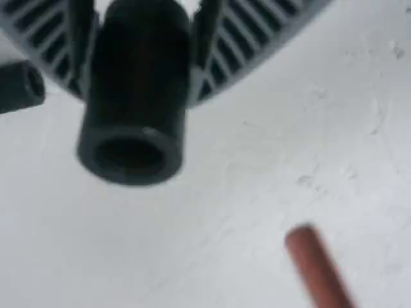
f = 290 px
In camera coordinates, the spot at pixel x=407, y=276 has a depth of 19.0 cm.
